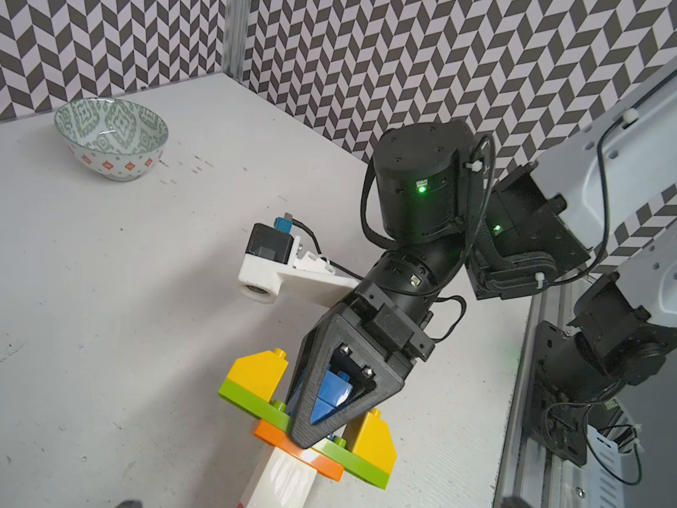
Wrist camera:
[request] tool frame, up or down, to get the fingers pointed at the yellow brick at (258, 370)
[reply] down
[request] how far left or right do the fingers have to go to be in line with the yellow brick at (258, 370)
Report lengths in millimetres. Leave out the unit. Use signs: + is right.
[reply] -25
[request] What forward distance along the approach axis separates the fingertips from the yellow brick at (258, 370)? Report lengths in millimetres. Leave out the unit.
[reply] 128
